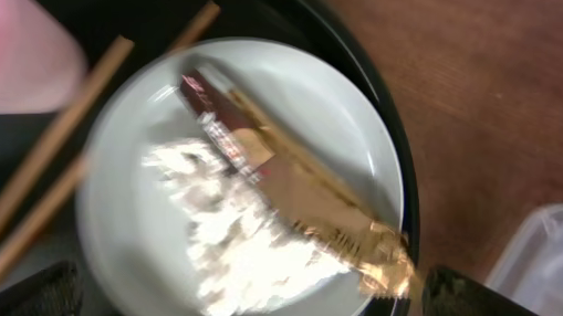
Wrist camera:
the grey-green plate at (342, 107) distance from fingertips (m) ... 0.138
